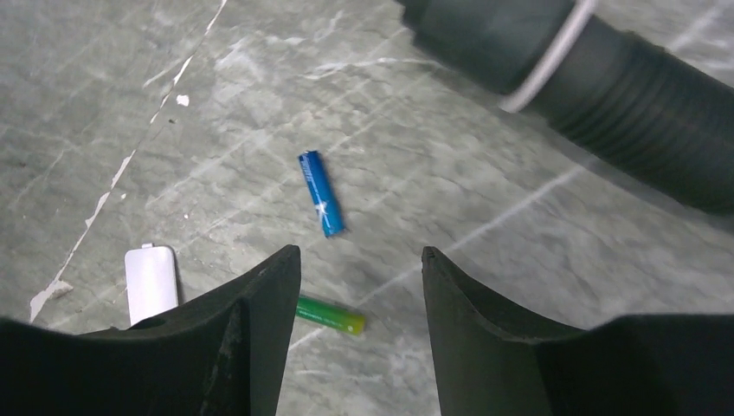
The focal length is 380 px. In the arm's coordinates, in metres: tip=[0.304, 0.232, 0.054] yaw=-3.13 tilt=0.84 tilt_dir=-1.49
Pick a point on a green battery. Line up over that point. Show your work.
Green battery: at (325, 314)
Spot straight below the gripper: (370, 240)
Gap right in the picture ≈ -0.022 m
Gap up in the picture ≈ -0.036 m
Picture right, in the arm's axes = (cos(yaw), sin(yaw)) = (cos(-3.13), sin(-3.13)) = (-1.000, -0.012)
Picture up, in the arm's axes = (-sin(yaw), cos(yaw)) = (0.012, -1.000)
Move = gap right * picture right + gap up * picture up = -0.022 * (-1.000, -0.012) + (-0.036) * (0.012, -1.000) = (0.022, 0.036) m
Goal = tip + move = (0.304, 0.232) + (0.022, 0.036) = (0.326, 0.268) m
Length of the move = sqrt(0.022^2 + 0.036^2) = 0.042 m
Lined up to begin with (within 0.02 m)? 0.042 >= 0.02, so no
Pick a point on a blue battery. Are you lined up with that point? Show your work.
Blue battery: at (312, 166)
Spot straight below the gripper: (370, 240)
Gap right in the picture ≈ -0.028 m
Gap up in the picture ≈ 0.037 m
Picture right, in the arm's axes = (cos(yaw), sin(yaw)) = (cos(-3.13), sin(-3.13)) = (-1.000, -0.012)
Picture up, in the arm's axes = (-sin(yaw), cos(yaw)) = (0.012, -1.000)
Move = gap right * picture right + gap up * picture up = -0.028 * (-1.000, -0.012) + 0.037 * (0.012, -1.000) = (0.028, -0.037) m
Goal = tip + move = (0.304, 0.232) + (0.028, -0.037) = (0.332, 0.195) m
Length of the move = sqrt(0.028^2 + (-0.037)^2) = 0.046 m
Lined up (within 0.02 m)? 0.046 >= 0.02, so no
